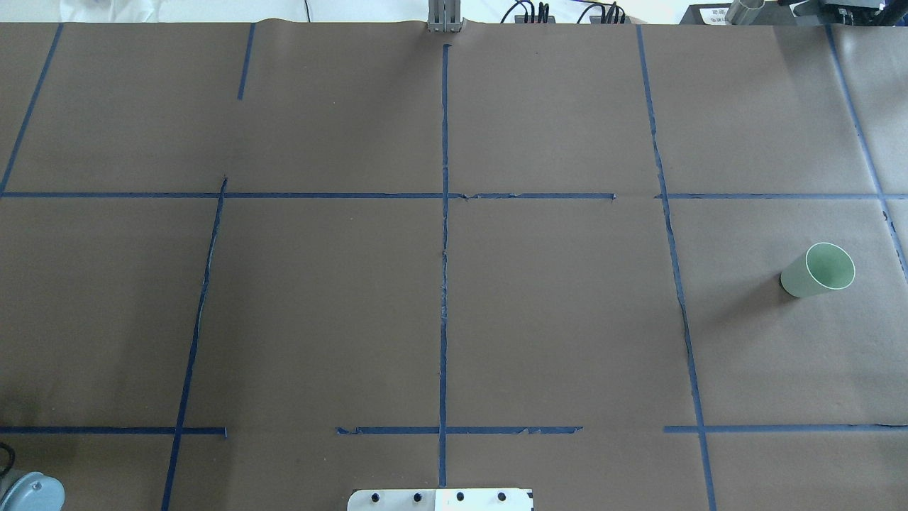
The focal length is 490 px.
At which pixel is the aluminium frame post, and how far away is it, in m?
(444, 15), 0.989 m
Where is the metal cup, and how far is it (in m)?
(743, 12), 1.068 m
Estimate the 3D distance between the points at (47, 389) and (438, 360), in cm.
61.0
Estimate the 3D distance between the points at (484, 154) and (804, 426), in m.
0.689
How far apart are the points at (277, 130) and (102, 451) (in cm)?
59.9
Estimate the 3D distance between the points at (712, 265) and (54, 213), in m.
1.170
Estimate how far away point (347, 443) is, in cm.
74.9
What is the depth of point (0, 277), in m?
0.833
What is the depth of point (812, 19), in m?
1.139
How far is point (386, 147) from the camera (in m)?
0.936
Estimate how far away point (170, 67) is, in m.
0.992
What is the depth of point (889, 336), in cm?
81.7
